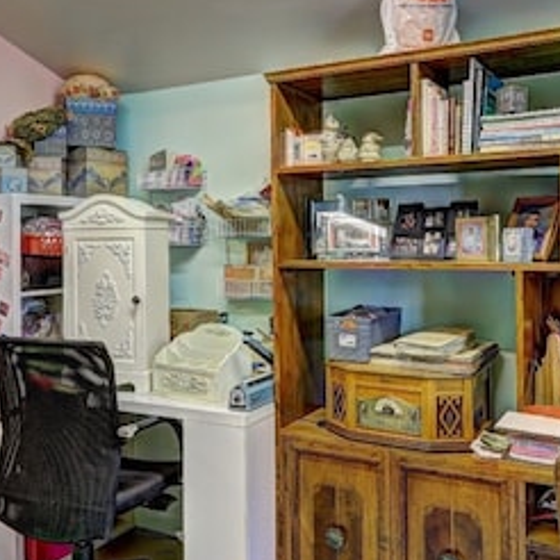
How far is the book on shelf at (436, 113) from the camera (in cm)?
210.7
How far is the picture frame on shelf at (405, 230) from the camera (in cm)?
228.5
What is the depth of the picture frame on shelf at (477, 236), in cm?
211.5
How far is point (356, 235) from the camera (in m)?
2.318
